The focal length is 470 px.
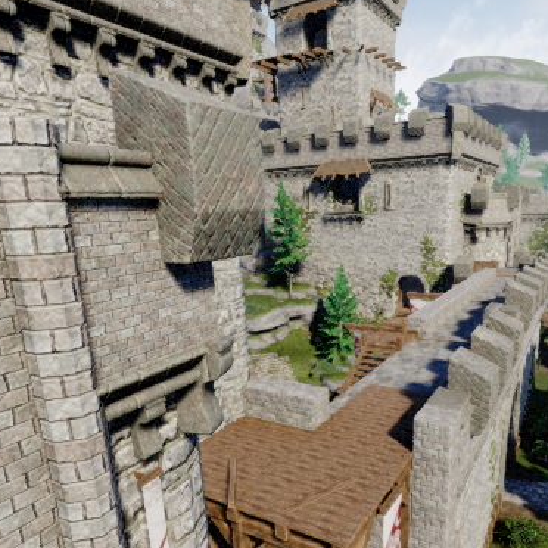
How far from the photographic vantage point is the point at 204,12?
12.6 meters

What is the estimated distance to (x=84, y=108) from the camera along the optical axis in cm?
1034

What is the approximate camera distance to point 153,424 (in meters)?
6.37

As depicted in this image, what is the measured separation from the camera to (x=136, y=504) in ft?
20.6

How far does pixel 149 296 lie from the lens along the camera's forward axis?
19.4 feet

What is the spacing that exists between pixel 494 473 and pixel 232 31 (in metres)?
21.6

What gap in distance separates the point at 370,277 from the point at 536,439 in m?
20.5

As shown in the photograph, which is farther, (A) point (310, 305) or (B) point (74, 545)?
(A) point (310, 305)

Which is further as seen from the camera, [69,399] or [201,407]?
[201,407]

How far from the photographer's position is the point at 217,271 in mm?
13665

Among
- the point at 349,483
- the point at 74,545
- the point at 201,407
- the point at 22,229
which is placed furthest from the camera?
the point at 349,483

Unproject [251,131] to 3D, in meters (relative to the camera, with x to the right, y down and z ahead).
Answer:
(-0.27, -1.78, 6.43)

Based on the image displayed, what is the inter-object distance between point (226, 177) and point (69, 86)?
5.79 meters

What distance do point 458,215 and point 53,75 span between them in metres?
38.7

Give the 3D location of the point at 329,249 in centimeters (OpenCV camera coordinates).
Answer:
(566, -218, 4753)

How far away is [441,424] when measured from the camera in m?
11.1

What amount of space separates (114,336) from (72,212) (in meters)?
1.39

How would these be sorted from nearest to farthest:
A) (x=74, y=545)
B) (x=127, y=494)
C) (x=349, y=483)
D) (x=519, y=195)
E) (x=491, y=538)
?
1. (x=74, y=545)
2. (x=127, y=494)
3. (x=349, y=483)
4. (x=491, y=538)
5. (x=519, y=195)

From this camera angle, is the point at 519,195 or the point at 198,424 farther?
the point at 519,195

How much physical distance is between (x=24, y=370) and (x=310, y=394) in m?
9.69

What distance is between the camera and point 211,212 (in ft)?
19.2

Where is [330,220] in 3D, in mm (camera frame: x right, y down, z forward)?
(5703, -4990, 46972)

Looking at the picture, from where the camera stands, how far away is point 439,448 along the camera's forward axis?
36.7ft
